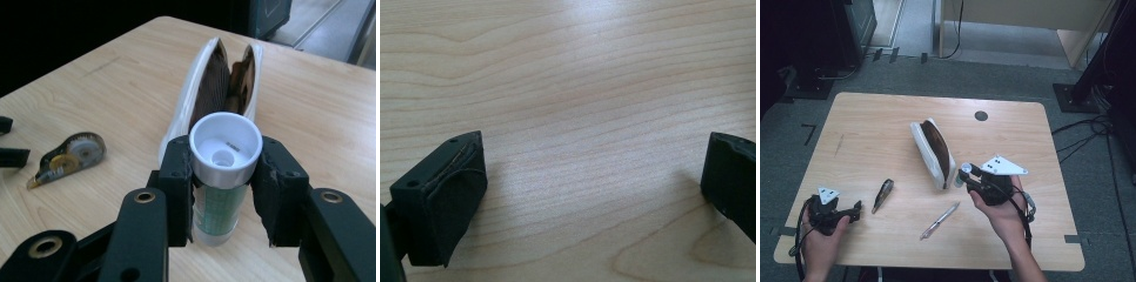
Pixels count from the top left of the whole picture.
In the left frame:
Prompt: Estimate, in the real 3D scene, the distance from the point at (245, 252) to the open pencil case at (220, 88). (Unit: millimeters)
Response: 183 millimeters

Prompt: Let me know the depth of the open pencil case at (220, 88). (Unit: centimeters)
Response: 30.7 centimeters

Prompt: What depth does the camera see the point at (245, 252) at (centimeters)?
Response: 23.3 centimeters

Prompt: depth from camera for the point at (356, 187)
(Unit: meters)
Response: 0.264 meters

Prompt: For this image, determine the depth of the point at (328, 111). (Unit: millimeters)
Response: 348 millimeters

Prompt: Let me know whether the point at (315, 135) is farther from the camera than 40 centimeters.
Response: Nope

